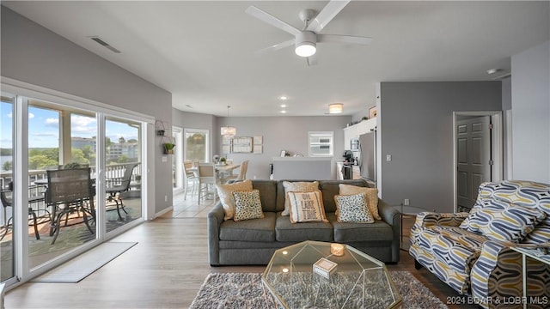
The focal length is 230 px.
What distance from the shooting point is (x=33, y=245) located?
2453mm

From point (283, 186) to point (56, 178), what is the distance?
268 centimetres

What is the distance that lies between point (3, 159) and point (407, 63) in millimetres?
4807

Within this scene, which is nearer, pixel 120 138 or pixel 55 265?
pixel 55 265

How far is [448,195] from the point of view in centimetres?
426

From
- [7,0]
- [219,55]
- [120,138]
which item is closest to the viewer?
[7,0]

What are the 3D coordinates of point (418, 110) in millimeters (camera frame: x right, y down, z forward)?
(2649, -814, 4266)

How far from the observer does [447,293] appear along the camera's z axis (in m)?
2.05

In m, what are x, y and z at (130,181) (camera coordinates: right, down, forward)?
(-2.45, 0.46, 3.93)

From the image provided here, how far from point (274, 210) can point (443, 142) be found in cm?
345

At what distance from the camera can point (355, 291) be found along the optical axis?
1682 millimetres

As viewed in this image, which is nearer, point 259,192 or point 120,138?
point 259,192

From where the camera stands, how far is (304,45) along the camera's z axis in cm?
205

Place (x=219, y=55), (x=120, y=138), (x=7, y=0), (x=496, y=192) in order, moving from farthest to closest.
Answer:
(x=120, y=138), (x=219, y=55), (x=496, y=192), (x=7, y=0)

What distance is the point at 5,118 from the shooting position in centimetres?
215

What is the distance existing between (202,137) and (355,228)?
6.34 m

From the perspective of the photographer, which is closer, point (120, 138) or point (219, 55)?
point (219, 55)

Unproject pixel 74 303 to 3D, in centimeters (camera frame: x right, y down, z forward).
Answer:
(-170, 126, 196)

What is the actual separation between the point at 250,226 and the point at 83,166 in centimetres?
233

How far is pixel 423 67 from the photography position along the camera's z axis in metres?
3.53

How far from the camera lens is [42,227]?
2559mm

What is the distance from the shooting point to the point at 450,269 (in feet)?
6.17

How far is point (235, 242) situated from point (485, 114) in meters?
4.92
